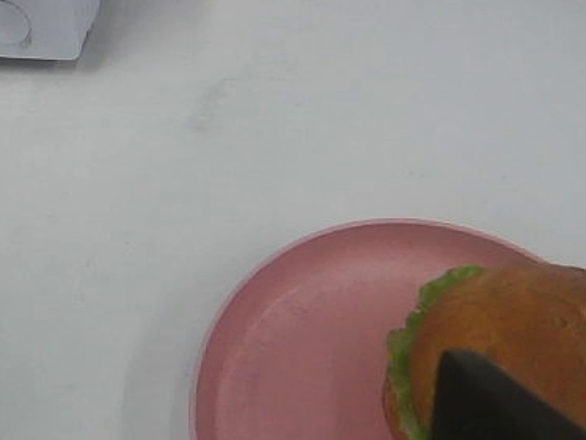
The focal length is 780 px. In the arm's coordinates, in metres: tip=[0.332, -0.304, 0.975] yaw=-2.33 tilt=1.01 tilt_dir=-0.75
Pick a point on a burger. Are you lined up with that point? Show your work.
Burger: at (549, 373)
Spot straight below the gripper: below the image
Error right in the image ≈ 0.121 m
Error up in the image ≈ 0.069 m
Image right, in the arm's axes = (cos(yaw), sin(yaw)) = (cos(-2.33), sin(-2.33)) = (-0.688, -0.725)
Image up, in the arm's axes = (-sin(yaw), cos(yaw)) = (0.725, -0.688)
Move = error right × image right + error up × image up = 0.121 × (-0.688, -0.725) + 0.069 × (0.725, -0.688) = (-0.033, -0.135) m
Goal = tip + move = (0.332, -0.304) + (-0.033, -0.135) = (0.299, -0.439) m
Distance to move = √((-0.033)² + (-0.135)²) = 0.139 m
Lined up (within 0.02 m)? 0.139 ≥ 0.02, so no
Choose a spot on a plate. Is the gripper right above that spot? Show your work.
Plate: at (289, 403)
Spot straight below the gripper: below the image
Error right in the image ≈ 0.039 m
Error up in the image ≈ 0.097 m
Image right, in the arm's axes = (cos(yaw), sin(yaw)) = (cos(-2.33), sin(-2.33)) = (-0.688, -0.725)
Image up, in the arm's axes = (-sin(yaw), cos(yaw)) = (0.725, -0.688)
Move = error right × image right + error up × image up = 0.039 × (-0.688, -0.725) + 0.097 × (0.725, -0.688) = (0.043, -0.095) m
Goal = tip + move = (0.332, -0.304) + (0.043, -0.095) = (0.375, -0.399) m
Distance to move = √(0.043² + (-0.095)²) = 0.104 m
Lined up (within 0.02 m)? 0.104 ≥ 0.02, so no
